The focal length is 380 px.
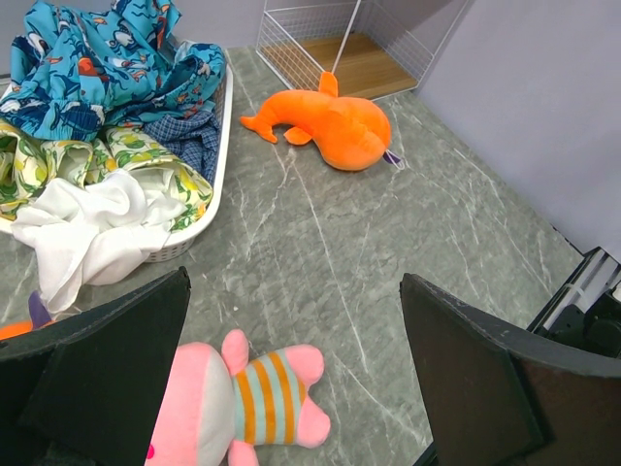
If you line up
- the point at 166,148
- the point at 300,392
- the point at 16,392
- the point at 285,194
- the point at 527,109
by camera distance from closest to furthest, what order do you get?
the point at 16,392
the point at 300,392
the point at 166,148
the point at 285,194
the point at 527,109

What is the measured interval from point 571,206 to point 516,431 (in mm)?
800

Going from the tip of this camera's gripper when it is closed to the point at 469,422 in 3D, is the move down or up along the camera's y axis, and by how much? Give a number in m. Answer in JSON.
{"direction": "down", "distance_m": 0.025}

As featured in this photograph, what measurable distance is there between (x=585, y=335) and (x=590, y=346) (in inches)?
0.54

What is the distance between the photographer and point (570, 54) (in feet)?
2.037

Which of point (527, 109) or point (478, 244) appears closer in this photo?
point (478, 244)

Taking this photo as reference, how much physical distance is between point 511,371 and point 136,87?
1.531ft

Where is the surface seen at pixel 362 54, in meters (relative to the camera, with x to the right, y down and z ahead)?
(0.116, -0.394, 0.824)

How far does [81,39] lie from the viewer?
406 millimetres

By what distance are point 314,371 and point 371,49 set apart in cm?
74.6

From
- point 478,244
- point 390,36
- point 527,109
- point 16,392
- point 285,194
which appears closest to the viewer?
point 16,392

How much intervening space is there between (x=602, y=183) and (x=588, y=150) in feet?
0.204

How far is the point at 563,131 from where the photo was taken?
67.2cm

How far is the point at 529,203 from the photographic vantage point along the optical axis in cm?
76.5

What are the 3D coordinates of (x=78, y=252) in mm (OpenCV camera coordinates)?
(-209, 16, 341)

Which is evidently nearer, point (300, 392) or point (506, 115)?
point (300, 392)

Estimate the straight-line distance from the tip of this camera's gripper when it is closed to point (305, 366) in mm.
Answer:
238

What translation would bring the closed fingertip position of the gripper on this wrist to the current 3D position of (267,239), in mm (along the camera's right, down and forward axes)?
(-50, -13, 364)

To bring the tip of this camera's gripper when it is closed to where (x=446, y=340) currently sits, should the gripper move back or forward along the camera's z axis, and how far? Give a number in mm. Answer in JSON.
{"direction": "back", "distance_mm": 50}

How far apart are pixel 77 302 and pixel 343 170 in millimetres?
418

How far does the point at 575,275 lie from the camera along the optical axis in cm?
66.1

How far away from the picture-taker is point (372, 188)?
2.046ft

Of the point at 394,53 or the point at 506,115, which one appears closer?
the point at 506,115

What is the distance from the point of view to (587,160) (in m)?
0.664

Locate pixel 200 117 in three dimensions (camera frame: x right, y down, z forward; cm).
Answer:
(-13.5, -14.5, 46.9)

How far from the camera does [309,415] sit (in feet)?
1.167

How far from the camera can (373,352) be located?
0.469 metres
